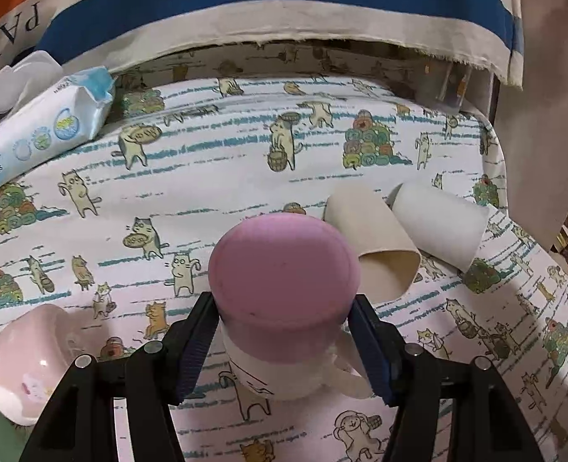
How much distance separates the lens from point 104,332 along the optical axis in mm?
184

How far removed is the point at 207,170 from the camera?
213 mm

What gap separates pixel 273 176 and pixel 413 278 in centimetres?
16.0

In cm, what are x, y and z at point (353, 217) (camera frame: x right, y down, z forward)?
(6.2, -1.2, 22.2)

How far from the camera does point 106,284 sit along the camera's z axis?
0.746ft

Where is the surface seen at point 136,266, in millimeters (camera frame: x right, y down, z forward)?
(-156, 38, 237)

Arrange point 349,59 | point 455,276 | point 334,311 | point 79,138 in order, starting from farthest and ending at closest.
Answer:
1. point 349,59
2. point 455,276
3. point 79,138
4. point 334,311

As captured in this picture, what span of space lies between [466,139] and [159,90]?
1.476 feet

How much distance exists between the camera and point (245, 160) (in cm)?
22.1

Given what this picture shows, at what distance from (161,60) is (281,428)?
40.1 centimetres

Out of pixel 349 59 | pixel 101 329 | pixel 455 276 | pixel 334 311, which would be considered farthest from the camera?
pixel 349 59

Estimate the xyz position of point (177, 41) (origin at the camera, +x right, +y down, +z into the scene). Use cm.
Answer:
(-11.0, -19.7, 19.5)

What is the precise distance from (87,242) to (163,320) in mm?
114

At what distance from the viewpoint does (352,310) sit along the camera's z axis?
104 millimetres

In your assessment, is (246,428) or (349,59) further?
(349,59)

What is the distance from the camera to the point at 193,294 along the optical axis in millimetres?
230

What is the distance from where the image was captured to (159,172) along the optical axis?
0.196 metres

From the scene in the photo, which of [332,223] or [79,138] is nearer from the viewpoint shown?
[79,138]

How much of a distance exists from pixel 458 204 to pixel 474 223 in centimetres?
3.0

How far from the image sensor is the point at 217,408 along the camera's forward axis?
14.6 cm

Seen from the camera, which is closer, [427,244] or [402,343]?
[402,343]

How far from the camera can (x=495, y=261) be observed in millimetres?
262

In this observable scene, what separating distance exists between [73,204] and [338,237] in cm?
23.0
